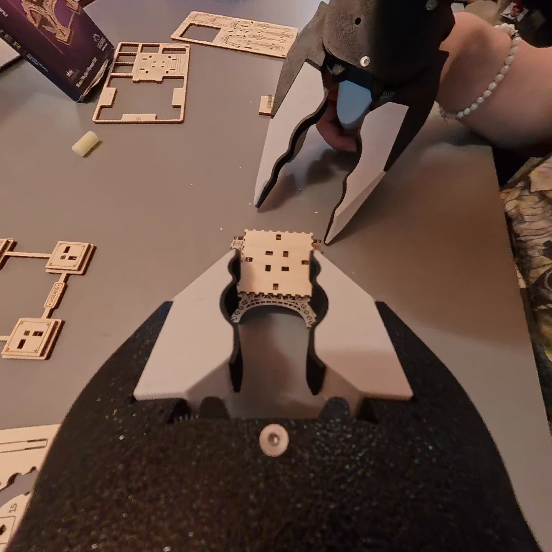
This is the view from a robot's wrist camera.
the spot at pixel x=40, y=511 or the spot at pixel x=40, y=103 in front	the spot at pixel x=40, y=511
viewer distance to the spot at pixel x=414, y=534	4 centimeters
real distance the spot at pixel x=261, y=206 to the spot at pixel x=40, y=103	27 centimeters
the spot at pixel x=261, y=206 depth	21 centimeters
range to the spot at pixel x=164, y=345	8 centimeters
range to the spot at pixel x=108, y=129	24 centimeters
depth of the spot at pixel x=87, y=63	26 centimeters
